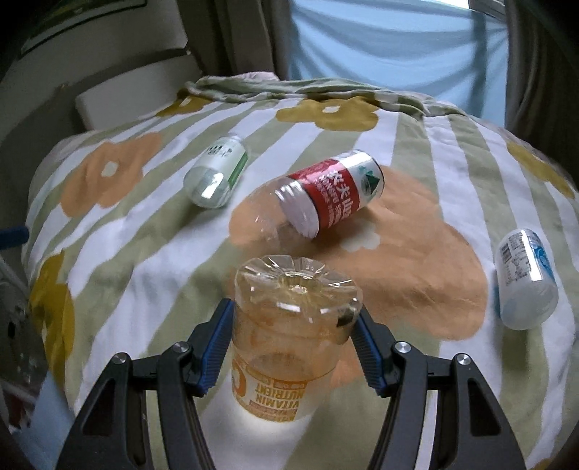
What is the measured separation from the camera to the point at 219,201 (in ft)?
0.829

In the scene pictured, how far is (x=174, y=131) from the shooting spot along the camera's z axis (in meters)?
0.449

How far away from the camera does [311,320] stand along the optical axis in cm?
7.9

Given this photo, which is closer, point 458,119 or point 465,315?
point 465,315

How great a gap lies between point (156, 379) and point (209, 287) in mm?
120

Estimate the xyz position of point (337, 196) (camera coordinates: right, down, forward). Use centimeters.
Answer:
(4.1, -4.3, 18.2)

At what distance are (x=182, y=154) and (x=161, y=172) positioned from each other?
0.066m

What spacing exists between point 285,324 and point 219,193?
206mm

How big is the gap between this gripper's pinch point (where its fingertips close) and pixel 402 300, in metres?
0.089

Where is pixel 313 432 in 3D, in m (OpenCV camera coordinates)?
(0.015, 0.113, 0.100)

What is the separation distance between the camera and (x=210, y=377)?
2.77 inches

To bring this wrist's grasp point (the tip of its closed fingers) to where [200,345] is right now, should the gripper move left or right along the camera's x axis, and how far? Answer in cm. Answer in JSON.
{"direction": "left", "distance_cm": 3.6}

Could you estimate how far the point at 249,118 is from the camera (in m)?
0.465

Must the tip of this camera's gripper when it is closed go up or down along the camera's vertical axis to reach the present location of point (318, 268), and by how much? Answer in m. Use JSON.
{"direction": "up", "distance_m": 0.025}

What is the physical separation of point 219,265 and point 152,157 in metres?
0.387

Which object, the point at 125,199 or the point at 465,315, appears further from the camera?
the point at 125,199

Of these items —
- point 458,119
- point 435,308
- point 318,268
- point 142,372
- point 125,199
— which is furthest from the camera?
point 458,119

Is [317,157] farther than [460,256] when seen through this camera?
Yes

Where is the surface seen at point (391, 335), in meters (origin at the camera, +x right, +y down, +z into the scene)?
(0.044, 0.038, 0.084)

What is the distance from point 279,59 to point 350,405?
1.168 meters

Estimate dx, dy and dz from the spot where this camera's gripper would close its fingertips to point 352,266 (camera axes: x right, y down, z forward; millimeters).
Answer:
(51, -21, 51)

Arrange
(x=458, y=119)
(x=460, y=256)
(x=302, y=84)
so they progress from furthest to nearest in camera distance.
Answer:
1. (x=302, y=84)
2. (x=458, y=119)
3. (x=460, y=256)

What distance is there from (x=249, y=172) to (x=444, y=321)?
298 mm

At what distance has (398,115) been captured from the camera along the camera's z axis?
15.78 inches

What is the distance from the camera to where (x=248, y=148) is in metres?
0.366

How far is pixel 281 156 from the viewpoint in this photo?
333 mm

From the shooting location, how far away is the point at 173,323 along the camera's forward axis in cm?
15.9
